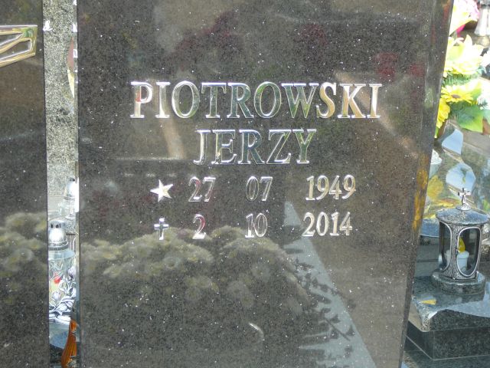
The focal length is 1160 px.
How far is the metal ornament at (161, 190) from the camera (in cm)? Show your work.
Edge pixels: (150, 191), (173, 184)
Real size: about 4.1 cm
Size in the image = sqrt((173 - 150)^2 + (191 - 184)^2) = 24 px
Distance from the camera = focal length * real size / size in the image = 1160 * 4.1 / 24 = 198.2 cm
